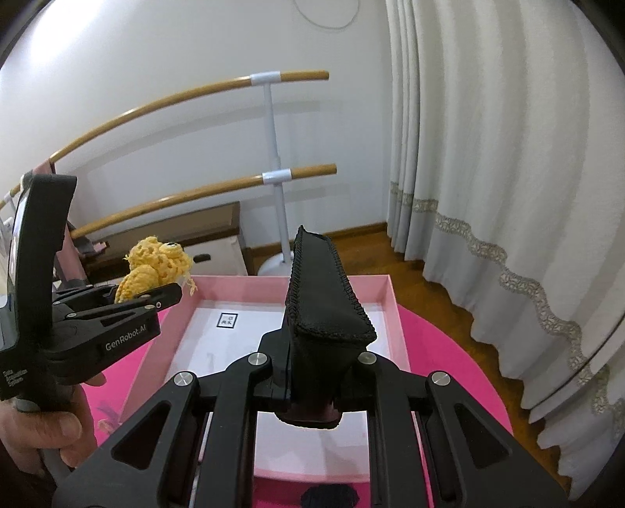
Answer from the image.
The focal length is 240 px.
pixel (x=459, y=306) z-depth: 109 centimeters
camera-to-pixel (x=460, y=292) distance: 100 centimeters
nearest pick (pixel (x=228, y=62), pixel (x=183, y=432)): Pixel (x=183, y=432)
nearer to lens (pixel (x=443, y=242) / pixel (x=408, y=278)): Pixel (x=443, y=242)
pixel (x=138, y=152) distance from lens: 102 centimeters
